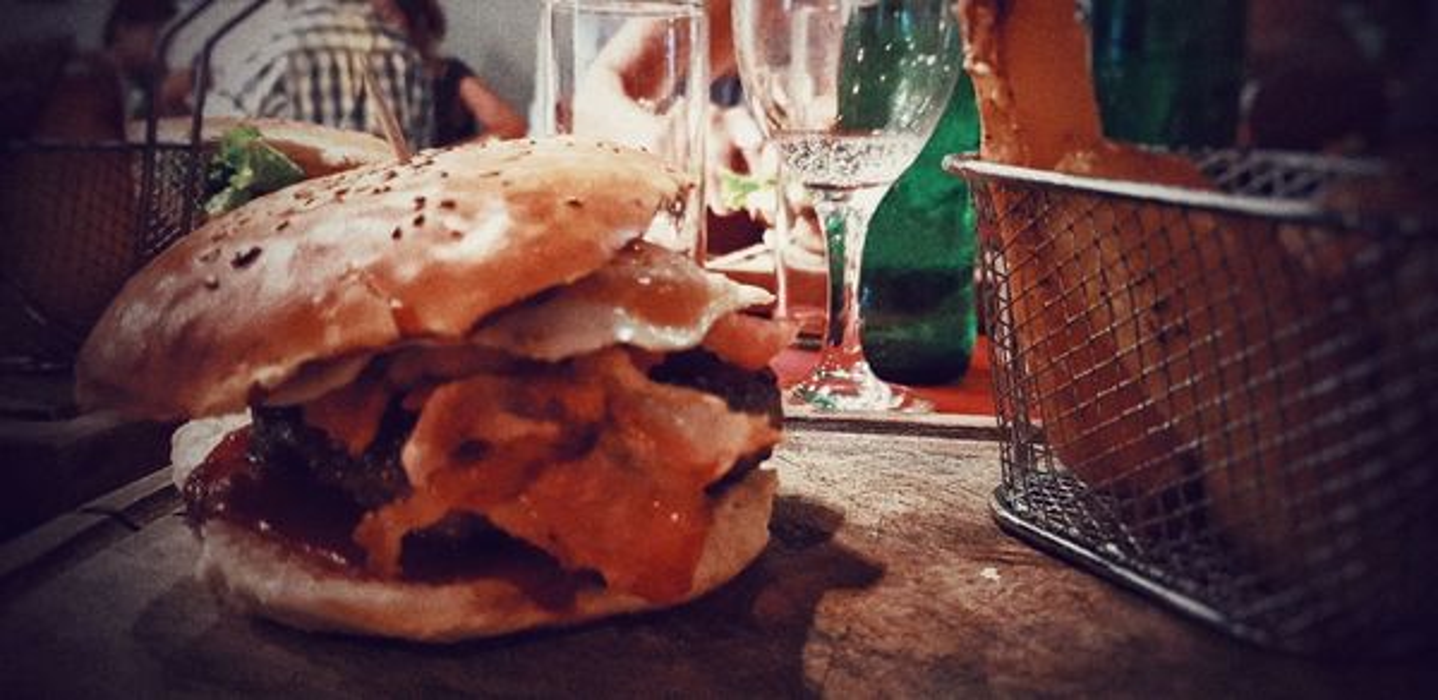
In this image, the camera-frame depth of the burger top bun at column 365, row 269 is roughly 28.7 cm.
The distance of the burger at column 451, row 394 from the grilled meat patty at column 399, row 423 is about 2.4 cm.
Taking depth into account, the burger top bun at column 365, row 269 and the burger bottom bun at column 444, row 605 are 6.1 cm apart.
